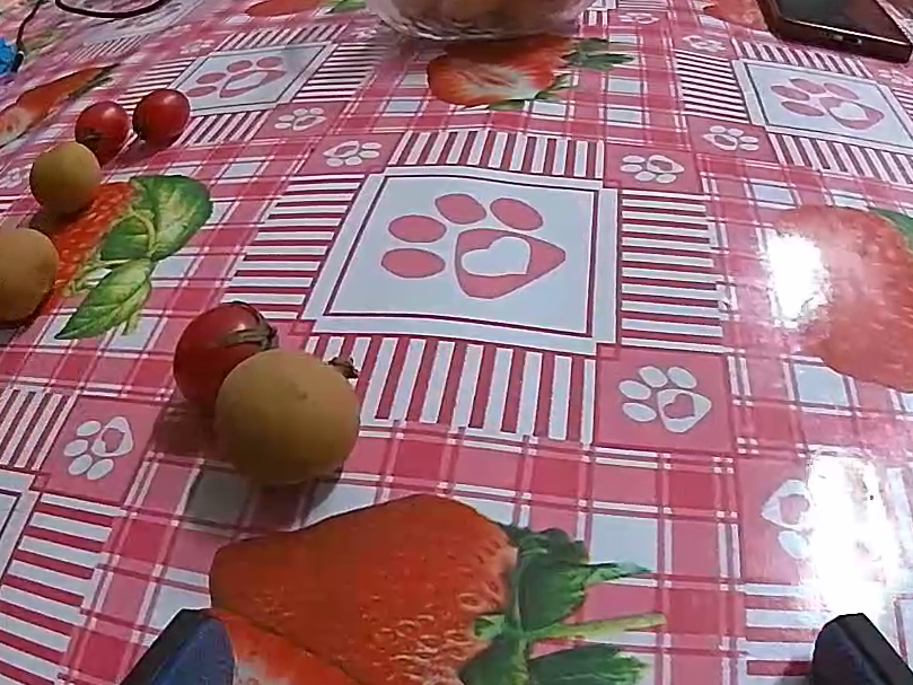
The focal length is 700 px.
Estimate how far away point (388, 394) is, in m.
0.147
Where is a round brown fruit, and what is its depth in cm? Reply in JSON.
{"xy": [288, 413], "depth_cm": 11.8}
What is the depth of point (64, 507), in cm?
12.9
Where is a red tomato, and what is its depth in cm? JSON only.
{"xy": [231, 332], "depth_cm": 13.2}
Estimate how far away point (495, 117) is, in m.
0.224
